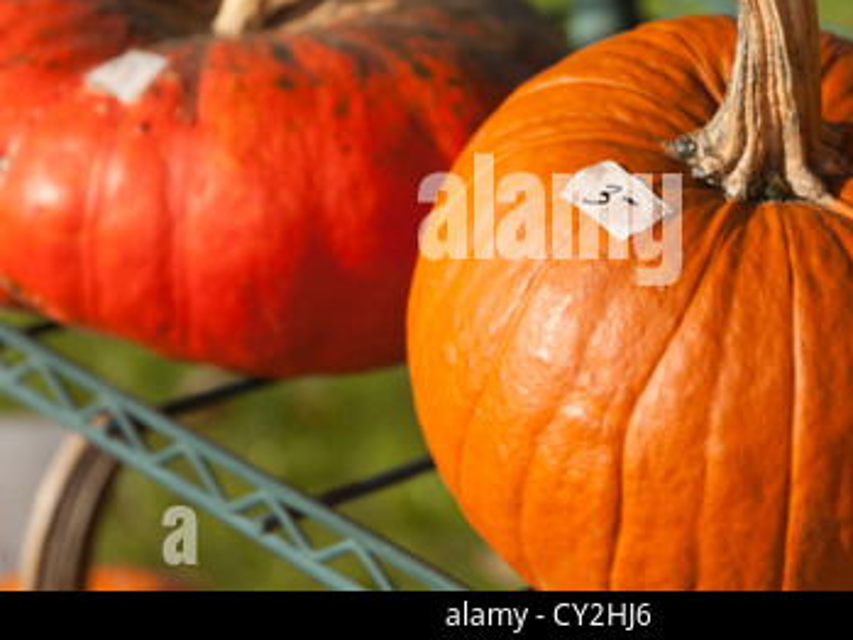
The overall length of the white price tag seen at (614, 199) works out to 3.2 centimetres.
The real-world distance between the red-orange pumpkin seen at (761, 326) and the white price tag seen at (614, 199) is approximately 6.4 centimetres.
